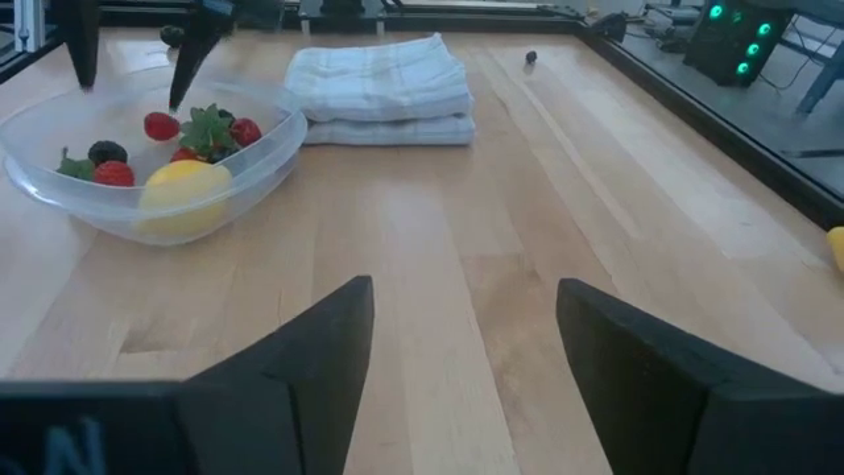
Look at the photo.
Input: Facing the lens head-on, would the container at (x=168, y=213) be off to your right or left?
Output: right
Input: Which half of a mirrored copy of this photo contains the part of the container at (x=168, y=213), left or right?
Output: right
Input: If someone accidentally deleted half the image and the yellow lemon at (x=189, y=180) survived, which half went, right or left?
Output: right
